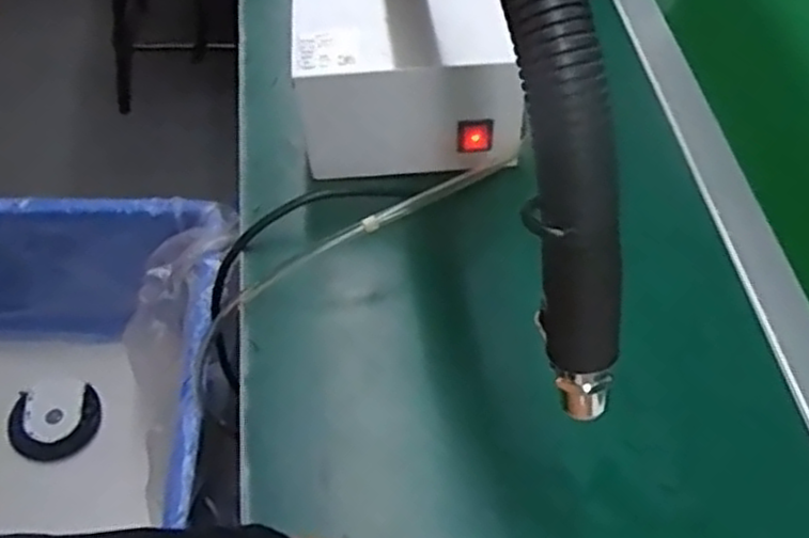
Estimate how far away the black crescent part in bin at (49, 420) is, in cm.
85.5
